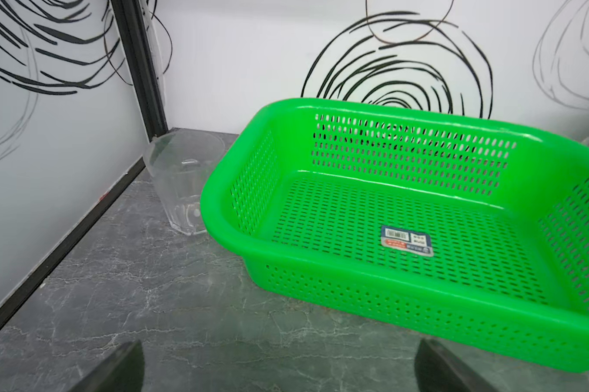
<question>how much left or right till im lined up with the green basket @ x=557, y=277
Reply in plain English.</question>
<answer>Measured sideways from the fingers, the position of the green basket is 28.6 cm right.</answer>
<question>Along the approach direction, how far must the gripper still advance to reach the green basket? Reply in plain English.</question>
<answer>Looking down the gripper's axis, the fingertips are behind the green basket by 16.4 cm.</answer>
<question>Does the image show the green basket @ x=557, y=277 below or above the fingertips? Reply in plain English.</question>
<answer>In the image, the green basket @ x=557, y=277 is above the fingertips.</answer>
